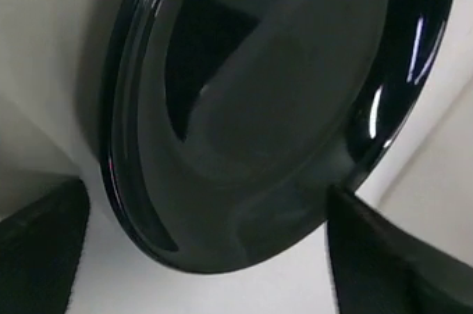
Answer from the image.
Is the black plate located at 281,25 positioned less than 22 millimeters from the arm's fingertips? nope
